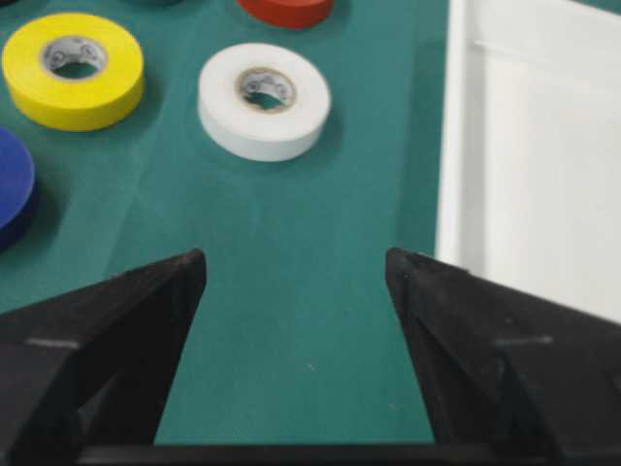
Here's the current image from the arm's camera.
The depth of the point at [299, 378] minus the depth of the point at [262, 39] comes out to -115 millimeters.
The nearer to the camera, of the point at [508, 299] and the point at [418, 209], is the point at [508, 299].
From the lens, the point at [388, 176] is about 373 millimeters away.
